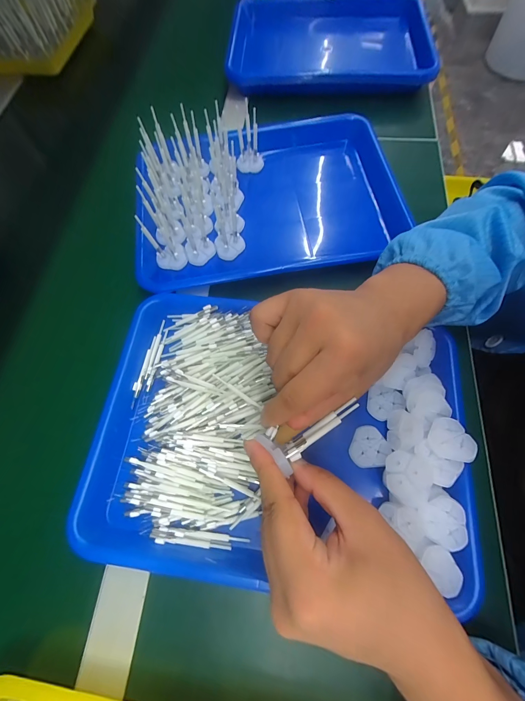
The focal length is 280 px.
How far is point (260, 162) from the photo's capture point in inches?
15.75

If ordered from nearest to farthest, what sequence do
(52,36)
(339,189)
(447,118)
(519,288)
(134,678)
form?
1. (134,678)
2. (519,288)
3. (339,189)
4. (52,36)
5. (447,118)

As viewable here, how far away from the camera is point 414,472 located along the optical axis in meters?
0.23

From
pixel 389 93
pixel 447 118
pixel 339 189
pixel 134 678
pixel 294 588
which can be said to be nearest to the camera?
pixel 294 588

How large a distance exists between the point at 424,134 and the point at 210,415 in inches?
19.72

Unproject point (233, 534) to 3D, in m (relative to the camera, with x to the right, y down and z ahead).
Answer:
(-0.026, 0.162, 0.249)

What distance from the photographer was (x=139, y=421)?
0.28m

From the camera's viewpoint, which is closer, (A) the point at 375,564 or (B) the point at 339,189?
(A) the point at 375,564

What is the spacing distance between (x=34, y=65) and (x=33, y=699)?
85.1 centimetres

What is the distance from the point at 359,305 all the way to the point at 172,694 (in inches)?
12.49

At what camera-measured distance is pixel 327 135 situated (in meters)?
0.41

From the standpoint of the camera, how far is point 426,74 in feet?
1.41

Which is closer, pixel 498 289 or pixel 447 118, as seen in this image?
pixel 498 289

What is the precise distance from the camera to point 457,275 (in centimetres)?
23.0

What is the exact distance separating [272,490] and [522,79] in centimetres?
274.3

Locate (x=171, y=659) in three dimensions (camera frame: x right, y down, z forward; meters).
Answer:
(-0.072, 0.245, 0.223)

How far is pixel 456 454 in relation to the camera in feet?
0.76

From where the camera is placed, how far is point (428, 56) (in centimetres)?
48.9

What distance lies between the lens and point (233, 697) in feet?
0.68

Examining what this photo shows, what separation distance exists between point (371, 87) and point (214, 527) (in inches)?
25.72

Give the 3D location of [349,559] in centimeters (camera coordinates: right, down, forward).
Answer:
(4.7, 11.4, 15.4)

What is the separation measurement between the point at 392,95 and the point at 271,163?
253 millimetres

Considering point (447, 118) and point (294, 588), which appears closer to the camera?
point (294, 588)
